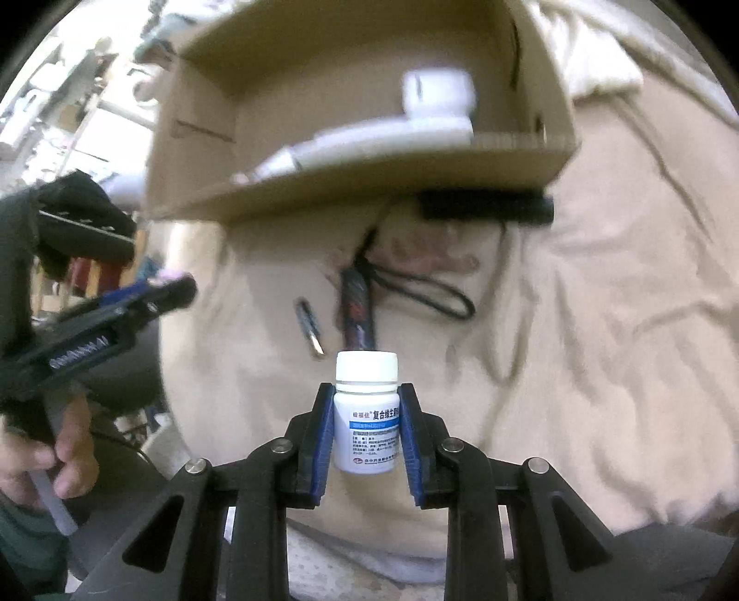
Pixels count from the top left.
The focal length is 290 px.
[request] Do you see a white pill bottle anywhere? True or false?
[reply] True
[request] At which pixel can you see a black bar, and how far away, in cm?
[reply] (485, 206), 16.0 cm
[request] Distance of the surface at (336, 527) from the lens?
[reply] The depth is 17.4 cm.
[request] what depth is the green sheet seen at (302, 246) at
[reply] I don't see any green sheet in this image.
